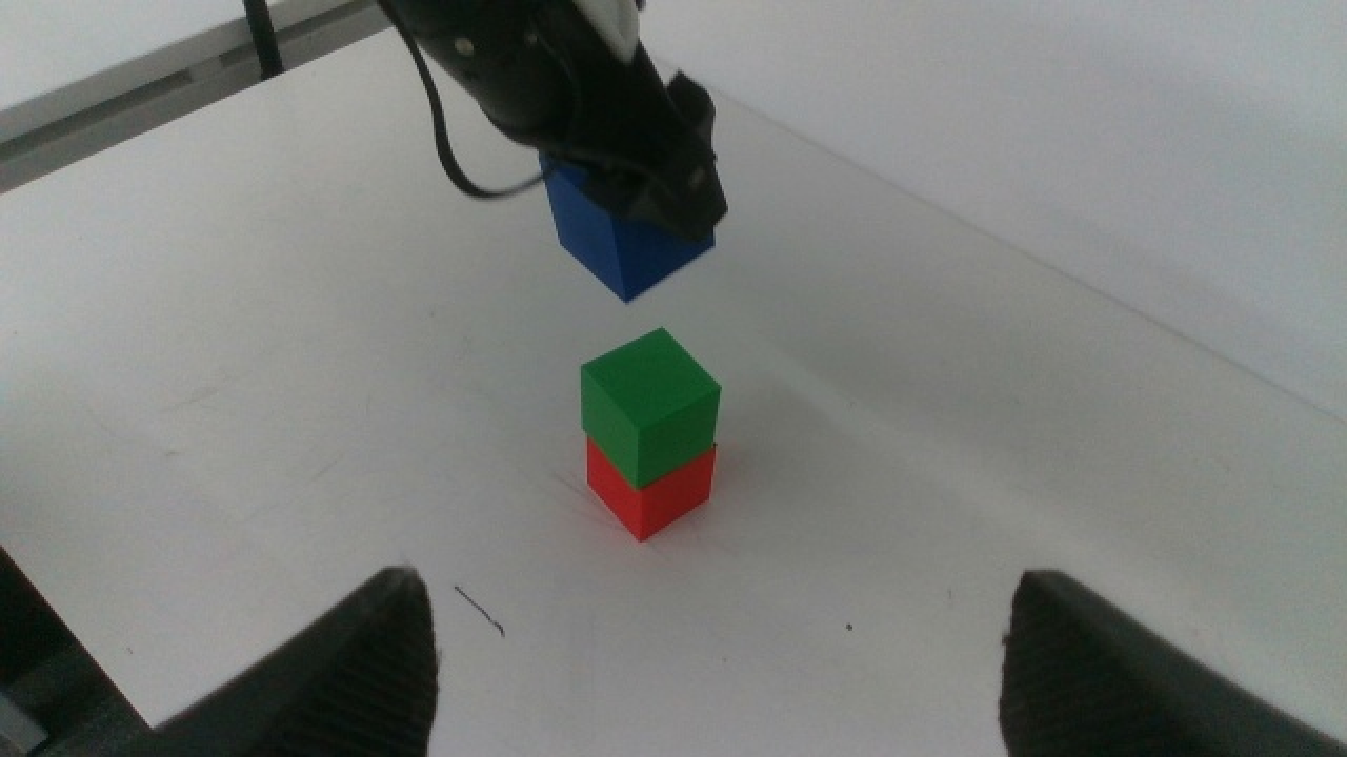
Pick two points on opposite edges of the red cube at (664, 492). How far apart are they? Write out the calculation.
Actual size ≈ 6.5 cm
Endpoints: (590, 489), (707, 495)
Apparent size = √((707 - 590)² + (495 - 489)²) = 117 px
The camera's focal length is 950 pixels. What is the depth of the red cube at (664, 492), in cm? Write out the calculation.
Distance from the camera = focal length × actual size / apparent size = 950 × 6.5 / 117 = 52.8 cm
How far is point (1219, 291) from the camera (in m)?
0.633
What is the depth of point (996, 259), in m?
0.704
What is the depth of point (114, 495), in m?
0.512
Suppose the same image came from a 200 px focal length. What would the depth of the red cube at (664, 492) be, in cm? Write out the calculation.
Distance from the camera = focal length × actual size / apparent size = 200 × 6.5 / 117 = 11.1 cm
